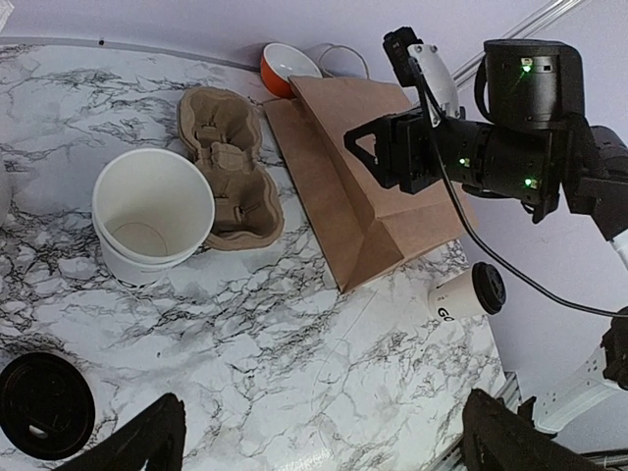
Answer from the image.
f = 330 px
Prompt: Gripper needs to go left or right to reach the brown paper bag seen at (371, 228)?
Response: right

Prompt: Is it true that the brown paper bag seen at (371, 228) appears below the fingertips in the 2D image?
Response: no

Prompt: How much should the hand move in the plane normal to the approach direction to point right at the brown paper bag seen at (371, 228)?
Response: 2.3 inches right, 2.3 inches down

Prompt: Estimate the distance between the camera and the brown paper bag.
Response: 15.1 inches

